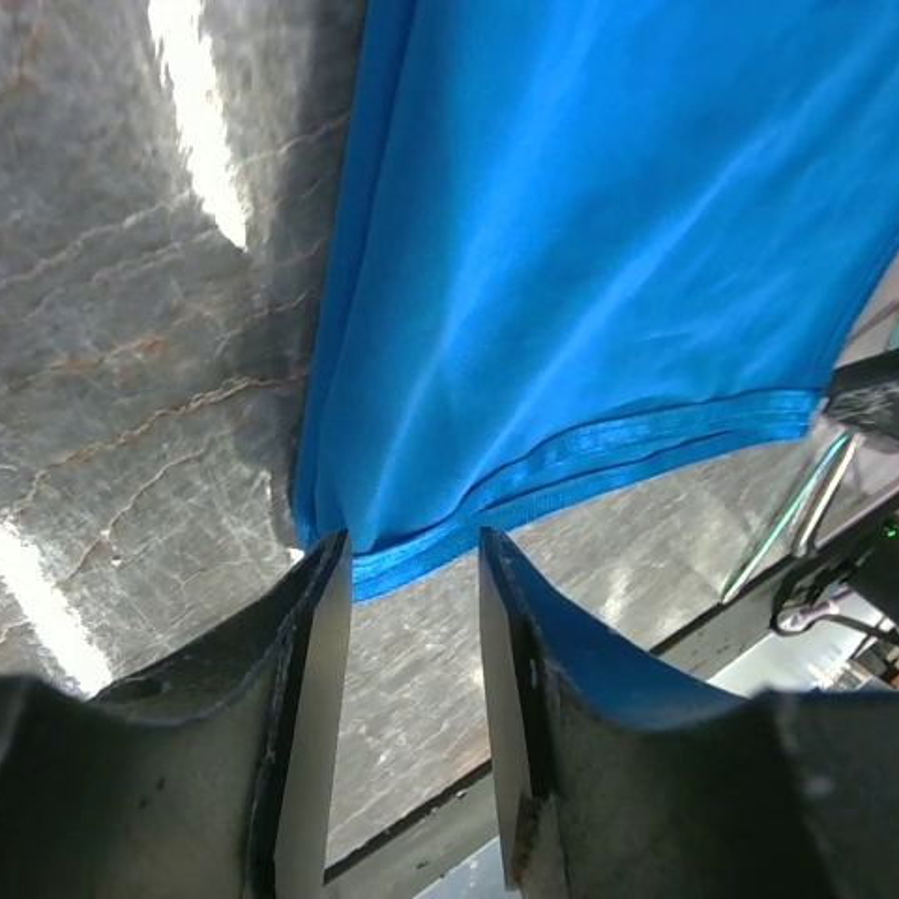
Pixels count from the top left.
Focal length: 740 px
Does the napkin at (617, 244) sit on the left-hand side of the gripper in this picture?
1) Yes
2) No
2) No
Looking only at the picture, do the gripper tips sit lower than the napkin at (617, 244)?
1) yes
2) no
1) yes
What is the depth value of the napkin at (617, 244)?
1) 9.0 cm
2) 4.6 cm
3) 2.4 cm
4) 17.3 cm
4) 17.3 cm
